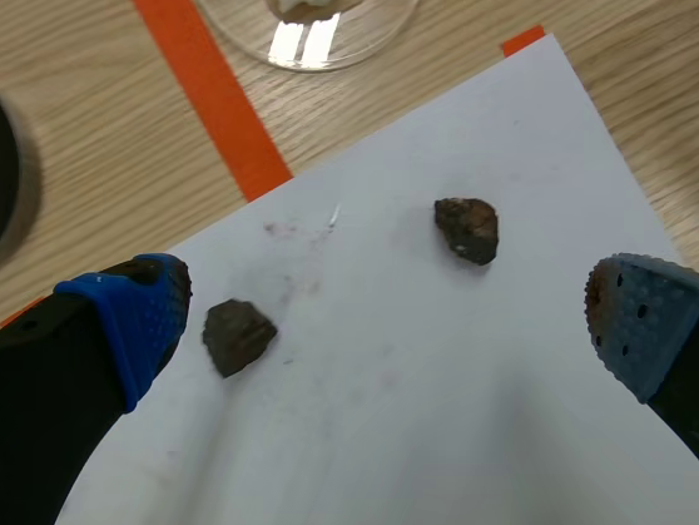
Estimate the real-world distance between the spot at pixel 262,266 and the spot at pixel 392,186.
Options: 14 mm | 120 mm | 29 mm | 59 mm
59 mm

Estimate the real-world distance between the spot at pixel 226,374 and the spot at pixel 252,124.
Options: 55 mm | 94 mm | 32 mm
94 mm

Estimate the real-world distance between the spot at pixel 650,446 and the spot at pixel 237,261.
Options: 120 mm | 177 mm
177 mm

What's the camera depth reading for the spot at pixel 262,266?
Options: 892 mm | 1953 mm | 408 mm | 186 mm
186 mm

